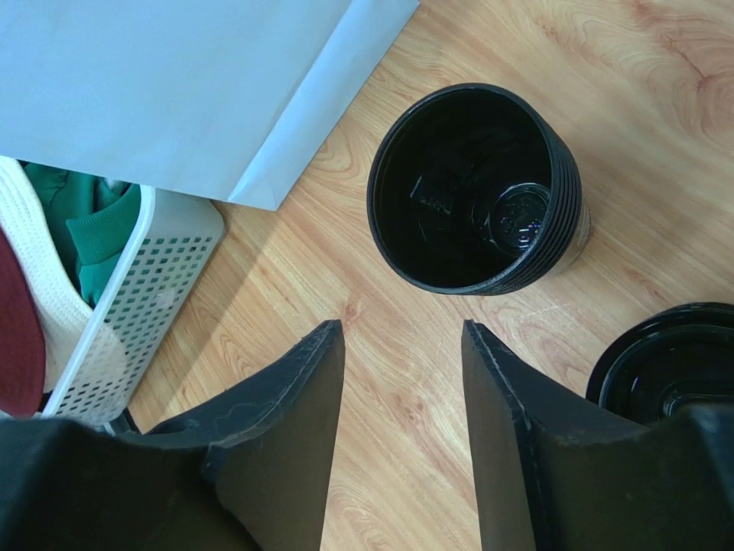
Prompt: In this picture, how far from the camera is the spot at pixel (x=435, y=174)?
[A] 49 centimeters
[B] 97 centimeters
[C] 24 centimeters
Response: [C]

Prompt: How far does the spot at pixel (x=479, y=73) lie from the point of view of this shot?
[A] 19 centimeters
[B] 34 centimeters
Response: [B]

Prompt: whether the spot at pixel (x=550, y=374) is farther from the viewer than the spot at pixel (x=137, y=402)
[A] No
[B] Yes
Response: [A]

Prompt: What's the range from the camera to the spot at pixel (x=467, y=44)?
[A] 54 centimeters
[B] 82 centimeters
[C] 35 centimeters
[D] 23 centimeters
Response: [C]

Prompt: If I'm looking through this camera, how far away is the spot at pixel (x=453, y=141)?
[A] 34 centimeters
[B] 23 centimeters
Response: [B]

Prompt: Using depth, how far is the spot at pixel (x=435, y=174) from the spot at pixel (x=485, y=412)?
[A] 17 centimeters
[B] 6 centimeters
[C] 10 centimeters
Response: [A]

